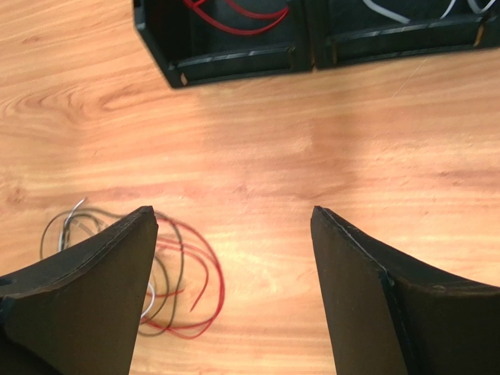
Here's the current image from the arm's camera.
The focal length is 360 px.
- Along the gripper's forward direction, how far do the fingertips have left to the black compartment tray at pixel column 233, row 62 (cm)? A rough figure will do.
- Still 16 centimeters.
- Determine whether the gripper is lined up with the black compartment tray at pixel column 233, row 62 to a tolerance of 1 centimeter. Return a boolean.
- false
